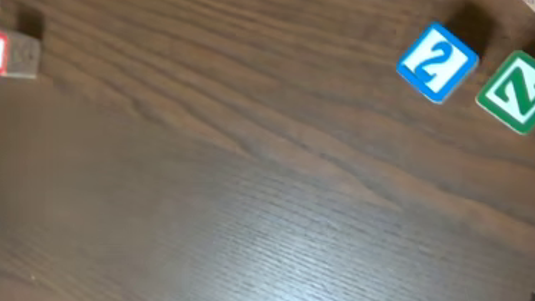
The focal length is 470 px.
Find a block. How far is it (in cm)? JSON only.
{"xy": [525, 89], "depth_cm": 21.9}
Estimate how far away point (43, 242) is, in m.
0.41
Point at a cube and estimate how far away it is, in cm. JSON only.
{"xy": [439, 62], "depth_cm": 23.2}
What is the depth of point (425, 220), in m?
0.28
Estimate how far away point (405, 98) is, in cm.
27.1
